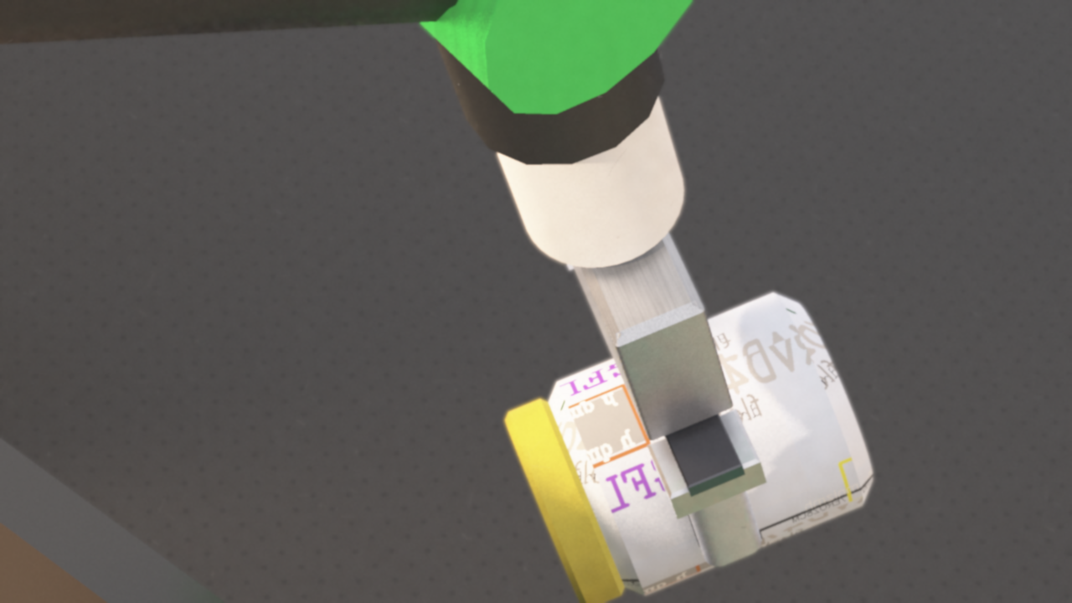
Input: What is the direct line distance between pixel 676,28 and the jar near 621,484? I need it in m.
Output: Approx. 1.85 m.
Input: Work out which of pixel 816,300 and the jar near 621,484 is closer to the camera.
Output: The jar near 621,484.
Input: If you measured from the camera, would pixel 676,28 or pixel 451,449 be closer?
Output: Pixel 451,449.
